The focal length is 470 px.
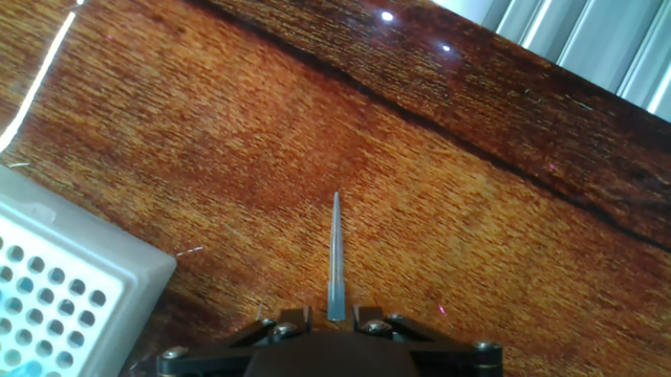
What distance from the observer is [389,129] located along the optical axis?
0.877ft

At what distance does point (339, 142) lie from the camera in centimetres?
26.7

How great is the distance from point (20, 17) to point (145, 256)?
156mm

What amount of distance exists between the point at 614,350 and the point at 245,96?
0.251m

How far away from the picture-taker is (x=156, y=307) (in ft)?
0.881

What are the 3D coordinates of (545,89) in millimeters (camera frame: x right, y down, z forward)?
(116, -53, 266)

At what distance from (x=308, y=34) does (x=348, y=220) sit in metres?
0.108

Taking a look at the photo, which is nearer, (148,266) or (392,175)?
(148,266)

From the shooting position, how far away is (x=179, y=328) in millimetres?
268

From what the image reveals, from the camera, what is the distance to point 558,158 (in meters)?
0.266

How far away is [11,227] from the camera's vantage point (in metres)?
0.211

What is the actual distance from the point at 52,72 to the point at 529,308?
0.299 m

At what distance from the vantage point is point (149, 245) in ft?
0.870

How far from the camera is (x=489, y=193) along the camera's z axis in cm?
26.7

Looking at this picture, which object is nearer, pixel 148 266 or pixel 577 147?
pixel 148 266

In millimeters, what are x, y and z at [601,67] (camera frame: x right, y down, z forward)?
(147, -65, 267)

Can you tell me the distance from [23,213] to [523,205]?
252mm

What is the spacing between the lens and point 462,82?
0.266 metres

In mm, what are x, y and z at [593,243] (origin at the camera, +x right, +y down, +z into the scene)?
(143, 33, 266)

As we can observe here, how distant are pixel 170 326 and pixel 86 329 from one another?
6.2 centimetres
